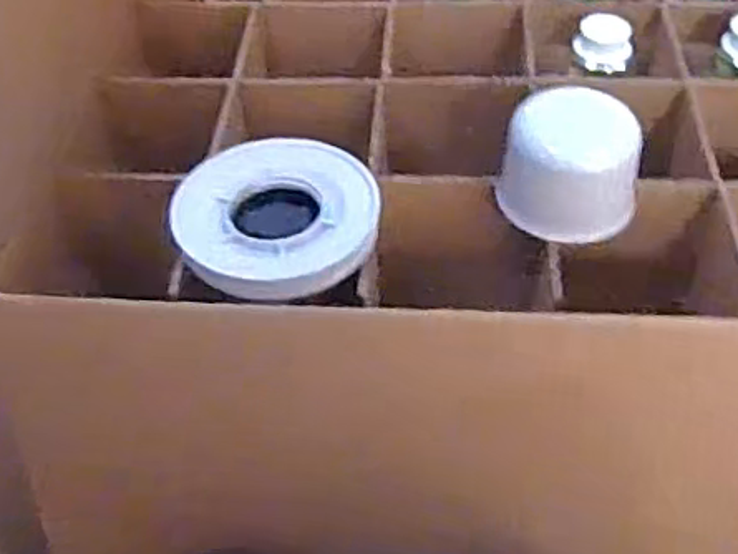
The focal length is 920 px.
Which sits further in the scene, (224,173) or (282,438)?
(282,438)

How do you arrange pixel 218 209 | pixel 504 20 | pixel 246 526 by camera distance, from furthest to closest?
1. pixel 504 20
2. pixel 246 526
3. pixel 218 209

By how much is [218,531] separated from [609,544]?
276 millimetres

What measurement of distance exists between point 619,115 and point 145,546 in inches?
17.29

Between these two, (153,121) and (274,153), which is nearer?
(274,153)

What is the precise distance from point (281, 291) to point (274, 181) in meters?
0.08

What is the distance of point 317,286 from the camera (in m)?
0.55

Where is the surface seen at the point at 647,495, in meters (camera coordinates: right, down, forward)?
(0.185, 0.145, 0.612)

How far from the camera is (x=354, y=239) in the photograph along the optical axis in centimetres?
55.8

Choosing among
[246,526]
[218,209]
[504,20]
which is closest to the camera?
[218,209]

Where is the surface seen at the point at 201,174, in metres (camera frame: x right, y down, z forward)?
(-0.105, -0.064, 0.578)

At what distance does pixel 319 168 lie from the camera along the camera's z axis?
583 millimetres

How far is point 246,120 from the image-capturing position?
2.360ft

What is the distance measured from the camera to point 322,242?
1.829 feet

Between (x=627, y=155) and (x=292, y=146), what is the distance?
0.21m

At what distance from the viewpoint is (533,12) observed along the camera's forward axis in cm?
76.3

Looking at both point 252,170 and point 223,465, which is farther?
point 223,465

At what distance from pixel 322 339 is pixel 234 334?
0.07 meters

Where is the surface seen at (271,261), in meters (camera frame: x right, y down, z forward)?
(-0.058, -0.009, 0.550)

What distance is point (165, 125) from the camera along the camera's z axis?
0.70 metres

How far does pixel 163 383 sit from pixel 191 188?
0.558 ft

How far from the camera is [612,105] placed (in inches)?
21.74

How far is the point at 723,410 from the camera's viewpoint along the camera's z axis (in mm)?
589
